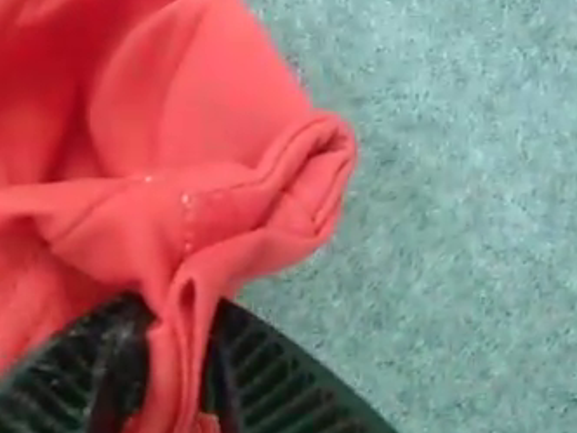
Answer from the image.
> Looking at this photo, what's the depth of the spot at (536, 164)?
Roughly 27.5 centimetres.
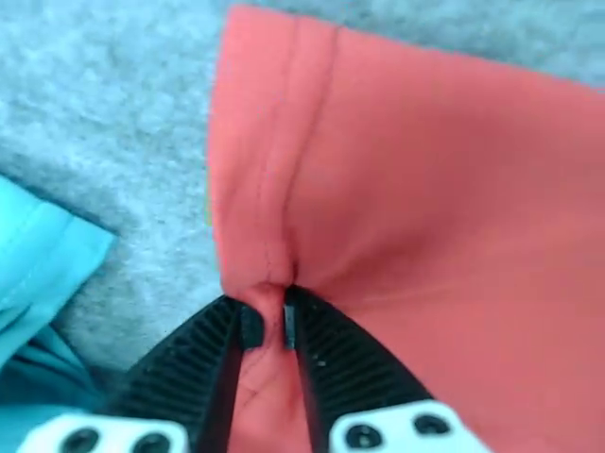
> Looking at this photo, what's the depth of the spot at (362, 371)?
Roughly 9.1 centimetres.
